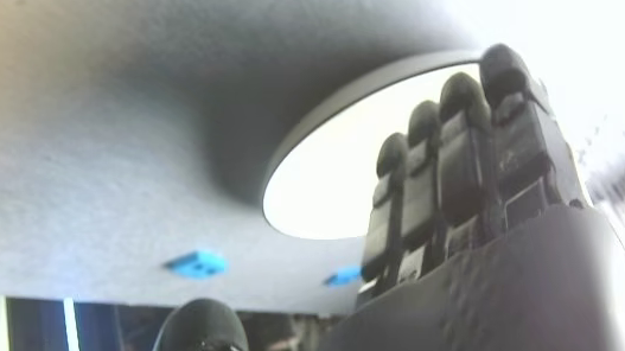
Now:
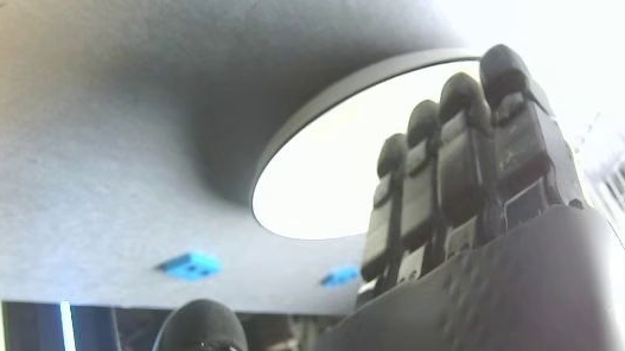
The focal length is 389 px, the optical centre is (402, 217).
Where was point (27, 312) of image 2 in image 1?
[31, 308]
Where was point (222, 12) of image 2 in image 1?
[239, 12]
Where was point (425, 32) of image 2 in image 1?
[437, 34]
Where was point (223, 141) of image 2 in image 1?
[235, 141]
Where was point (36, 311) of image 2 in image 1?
[39, 307]
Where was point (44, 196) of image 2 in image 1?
[56, 193]
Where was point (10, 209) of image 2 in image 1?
[21, 206]
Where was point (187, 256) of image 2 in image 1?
[195, 255]
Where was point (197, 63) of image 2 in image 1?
[213, 62]
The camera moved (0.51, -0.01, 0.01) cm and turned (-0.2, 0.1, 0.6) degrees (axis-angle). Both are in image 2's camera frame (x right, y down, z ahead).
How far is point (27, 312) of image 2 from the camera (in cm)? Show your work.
In image 1: (31, 308)
Lens distortion: too large to triangulate
Depth: about 47.5 cm
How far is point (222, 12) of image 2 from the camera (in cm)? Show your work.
In image 1: (239, 12)
Lens distortion: small
Without the rotation = (239, 12) rotated by (0.2, -0.1, -0.6) degrees = (236, 12)
Disparity in x = 236 - 222 = 14 px
Pixels from centre = 236 - 402 = -166 px
Depth = (focal length * move right - pixels from centre * move ahead) / disparity = (389 * 0.51 - (-166) * 0.01) / 14 = (198.39 - (-1.66)) / 14 = 200.05 / 14 = 14.3 cm
